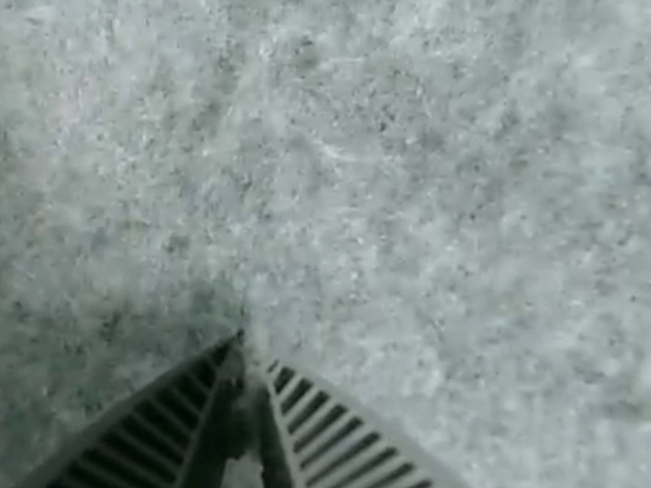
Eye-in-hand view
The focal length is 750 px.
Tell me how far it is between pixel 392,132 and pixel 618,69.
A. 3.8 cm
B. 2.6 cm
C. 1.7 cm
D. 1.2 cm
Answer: A
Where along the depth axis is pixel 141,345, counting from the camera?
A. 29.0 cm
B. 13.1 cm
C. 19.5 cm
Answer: B
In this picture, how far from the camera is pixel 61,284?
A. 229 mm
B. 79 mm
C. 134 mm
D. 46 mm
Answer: C
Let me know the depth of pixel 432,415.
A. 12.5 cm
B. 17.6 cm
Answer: A
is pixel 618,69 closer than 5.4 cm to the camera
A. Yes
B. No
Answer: B
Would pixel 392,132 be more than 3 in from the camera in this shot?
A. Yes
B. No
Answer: A
